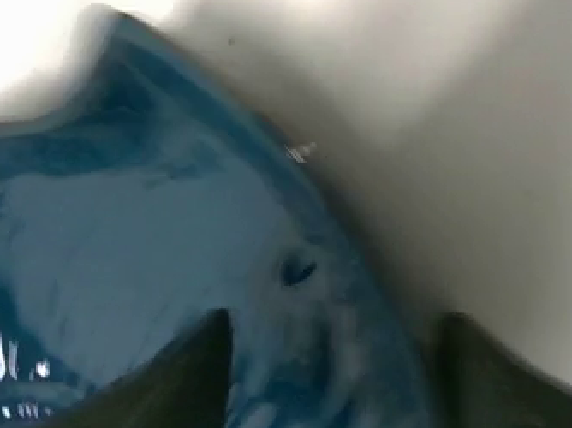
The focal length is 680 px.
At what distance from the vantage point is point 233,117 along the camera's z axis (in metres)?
0.143

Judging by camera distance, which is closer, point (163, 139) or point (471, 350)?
point (471, 350)

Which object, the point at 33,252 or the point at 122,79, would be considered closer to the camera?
the point at 122,79

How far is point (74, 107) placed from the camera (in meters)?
0.160

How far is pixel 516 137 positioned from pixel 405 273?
1.58 inches

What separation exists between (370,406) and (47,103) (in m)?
0.109

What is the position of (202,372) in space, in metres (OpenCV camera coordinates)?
(-0.014, 0.027, 0.115)

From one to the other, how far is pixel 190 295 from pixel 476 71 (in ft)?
0.280

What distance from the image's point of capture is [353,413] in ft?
0.522

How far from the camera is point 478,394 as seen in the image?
0.104 m

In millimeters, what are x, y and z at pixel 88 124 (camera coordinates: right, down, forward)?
(-44, -20, 157)

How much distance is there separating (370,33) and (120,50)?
57mm

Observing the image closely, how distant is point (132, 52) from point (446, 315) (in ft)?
0.286

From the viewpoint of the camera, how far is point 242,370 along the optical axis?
16.5 cm

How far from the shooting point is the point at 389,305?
0.147m

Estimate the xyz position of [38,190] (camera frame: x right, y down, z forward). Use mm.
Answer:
(-60, -6, 169)

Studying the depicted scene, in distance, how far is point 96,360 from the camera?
0.596ft

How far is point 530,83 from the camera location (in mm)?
112

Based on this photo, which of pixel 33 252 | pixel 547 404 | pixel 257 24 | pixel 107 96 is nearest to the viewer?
pixel 547 404

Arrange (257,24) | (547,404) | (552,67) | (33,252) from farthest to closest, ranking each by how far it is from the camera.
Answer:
(33,252) > (257,24) > (552,67) > (547,404)

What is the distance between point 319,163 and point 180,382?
2.26 inches

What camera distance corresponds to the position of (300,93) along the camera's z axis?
13.6cm

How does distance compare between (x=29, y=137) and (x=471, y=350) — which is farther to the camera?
(x=29, y=137)
